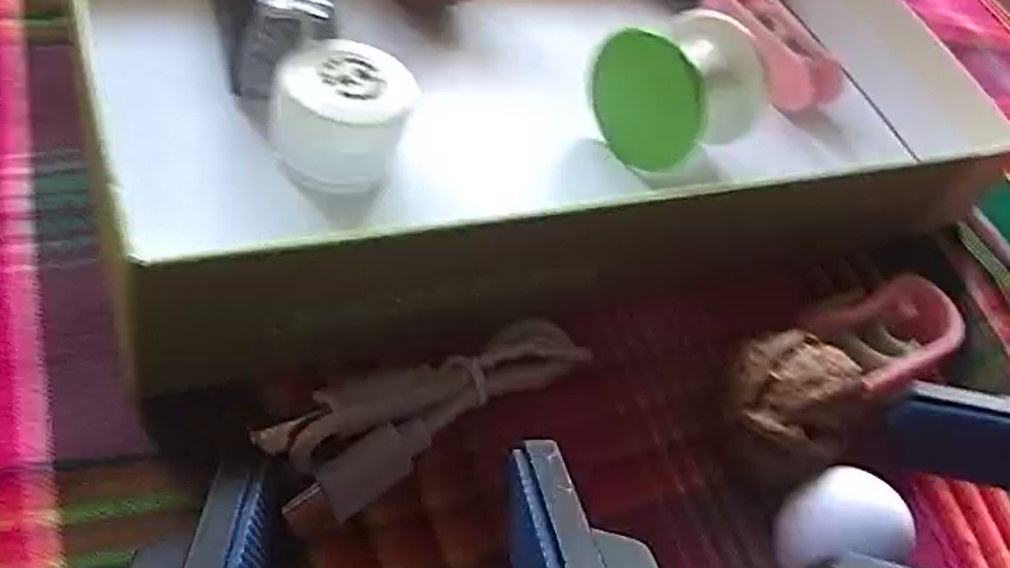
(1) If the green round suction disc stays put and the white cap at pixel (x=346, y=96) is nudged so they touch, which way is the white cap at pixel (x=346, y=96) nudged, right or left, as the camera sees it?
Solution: Right
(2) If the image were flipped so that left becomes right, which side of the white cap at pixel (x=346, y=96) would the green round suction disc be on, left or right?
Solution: Left
